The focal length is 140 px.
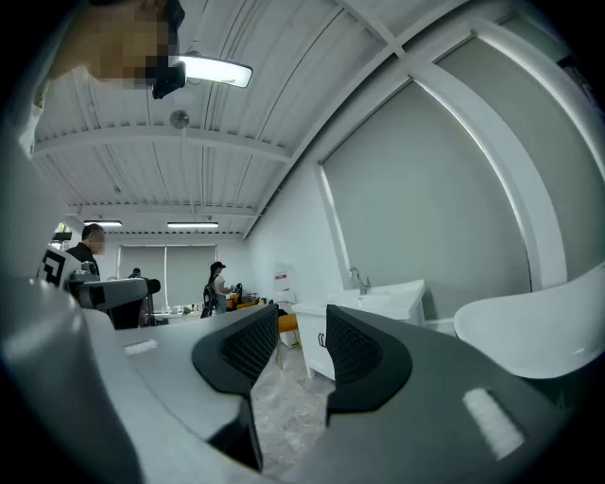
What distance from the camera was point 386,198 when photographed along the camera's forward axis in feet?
3.912

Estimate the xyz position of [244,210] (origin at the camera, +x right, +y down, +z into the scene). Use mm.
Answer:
(-1418, -647, 3264)

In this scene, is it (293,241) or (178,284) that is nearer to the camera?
(293,241)

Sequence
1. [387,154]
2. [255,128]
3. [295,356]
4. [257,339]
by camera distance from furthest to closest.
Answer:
[295,356]
[255,128]
[387,154]
[257,339]

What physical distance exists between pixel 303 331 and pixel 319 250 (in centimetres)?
90.5

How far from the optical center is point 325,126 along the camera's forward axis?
5.139ft

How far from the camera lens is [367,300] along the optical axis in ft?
3.444

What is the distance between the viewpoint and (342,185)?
1.621 meters

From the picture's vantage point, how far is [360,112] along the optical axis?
1205 mm

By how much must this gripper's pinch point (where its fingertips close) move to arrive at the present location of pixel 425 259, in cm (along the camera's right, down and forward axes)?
(96.4, 12.2, 80.2)

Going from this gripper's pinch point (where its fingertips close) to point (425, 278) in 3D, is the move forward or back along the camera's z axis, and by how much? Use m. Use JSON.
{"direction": "forward", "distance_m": 0.789}

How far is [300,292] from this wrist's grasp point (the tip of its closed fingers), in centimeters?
209.4

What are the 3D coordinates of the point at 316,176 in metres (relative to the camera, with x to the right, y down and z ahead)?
(0.171, -0.808, 1.804)

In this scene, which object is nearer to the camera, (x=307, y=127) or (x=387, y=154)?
(x=387, y=154)

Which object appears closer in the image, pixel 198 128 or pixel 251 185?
pixel 198 128

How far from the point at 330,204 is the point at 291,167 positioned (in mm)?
1084

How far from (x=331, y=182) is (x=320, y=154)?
1.494 feet

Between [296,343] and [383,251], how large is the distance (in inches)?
80.96

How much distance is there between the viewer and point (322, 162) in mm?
1902

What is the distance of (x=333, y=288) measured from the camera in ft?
4.968

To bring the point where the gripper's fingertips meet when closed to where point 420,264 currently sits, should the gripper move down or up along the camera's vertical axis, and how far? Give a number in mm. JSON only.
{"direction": "down", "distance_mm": 163}

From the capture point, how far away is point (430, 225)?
2.901ft

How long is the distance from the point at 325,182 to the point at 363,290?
1.397m

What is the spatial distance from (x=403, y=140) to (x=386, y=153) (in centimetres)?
20.6

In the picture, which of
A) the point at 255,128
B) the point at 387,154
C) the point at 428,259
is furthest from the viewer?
the point at 255,128

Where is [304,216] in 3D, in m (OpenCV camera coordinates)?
(0.022, -0.296, 1.974)

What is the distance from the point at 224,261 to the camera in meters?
4.219
